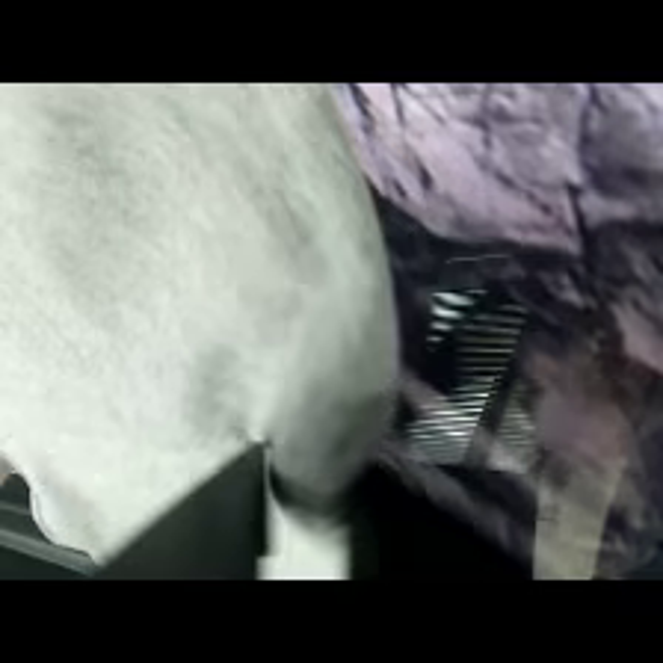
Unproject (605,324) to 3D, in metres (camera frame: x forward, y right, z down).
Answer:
(0.124, 0.058, -0.008)

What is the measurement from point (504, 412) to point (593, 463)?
0.02m

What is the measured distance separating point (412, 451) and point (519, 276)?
2.93 inches

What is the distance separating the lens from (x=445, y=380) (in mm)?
157

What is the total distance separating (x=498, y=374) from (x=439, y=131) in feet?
0.19

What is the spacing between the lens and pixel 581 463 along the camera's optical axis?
158 millimetres

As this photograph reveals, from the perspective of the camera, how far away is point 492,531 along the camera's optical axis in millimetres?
200

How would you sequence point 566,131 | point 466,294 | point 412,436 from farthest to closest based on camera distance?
point 412,436 → point 466,294 → point 566,131

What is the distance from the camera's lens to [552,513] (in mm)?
179

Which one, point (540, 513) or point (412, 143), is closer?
point (412, 143)

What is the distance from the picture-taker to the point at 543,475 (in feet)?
0.55

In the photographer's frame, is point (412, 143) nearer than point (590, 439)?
Yes

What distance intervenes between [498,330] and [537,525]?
0.08 metres

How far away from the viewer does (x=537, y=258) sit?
12.0 centimetres

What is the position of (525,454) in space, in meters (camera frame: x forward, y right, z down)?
(0.165, 0.057, 0.021)

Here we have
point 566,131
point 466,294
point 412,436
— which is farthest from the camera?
point 412,436

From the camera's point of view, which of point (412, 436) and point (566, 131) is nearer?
point (566, 131)

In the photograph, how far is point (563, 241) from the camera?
0.11 m

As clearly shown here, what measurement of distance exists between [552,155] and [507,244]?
0.02m

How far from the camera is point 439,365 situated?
15.4 centimetres

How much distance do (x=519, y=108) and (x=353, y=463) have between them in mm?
97

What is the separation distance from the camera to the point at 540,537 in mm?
191

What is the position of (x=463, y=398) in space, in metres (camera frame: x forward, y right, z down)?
(0.159, 0.041, 0.007)
